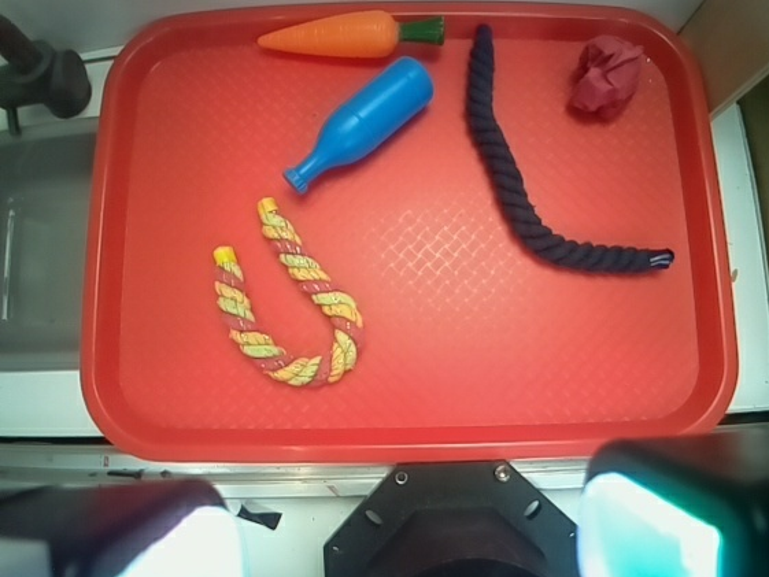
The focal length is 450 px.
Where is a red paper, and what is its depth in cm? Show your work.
Location: (607, 73)
Edge pixels: (577, 69), (638, 85)
Size in the image = sqrt((638 - 577)**2 + (85 - 69)**2) = 63 px
Physical size ~ 4.1 cm
Distance = focal length * physical size / size in the image = 450 * 4.1 / 63 = 29.3 cm
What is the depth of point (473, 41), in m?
0.287
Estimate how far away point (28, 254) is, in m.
0.280
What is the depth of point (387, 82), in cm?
26.1
